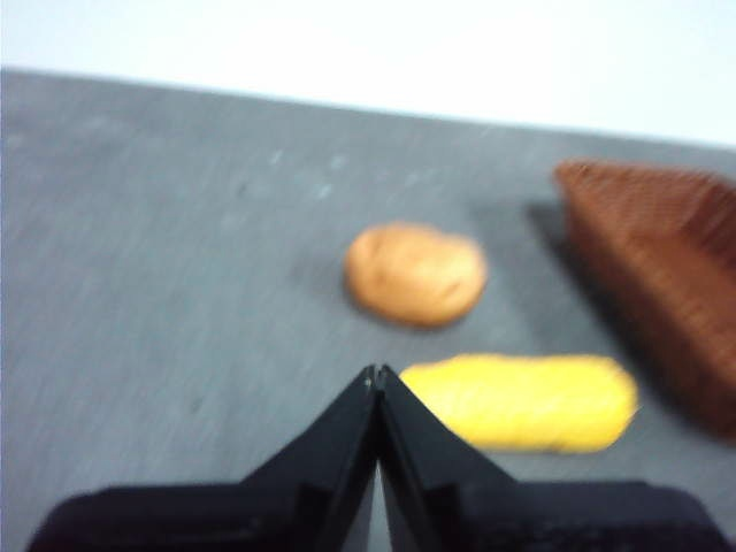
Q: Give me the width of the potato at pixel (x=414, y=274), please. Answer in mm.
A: Something like 92 mm.
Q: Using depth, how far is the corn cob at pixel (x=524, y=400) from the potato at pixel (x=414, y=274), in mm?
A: ~101 mm
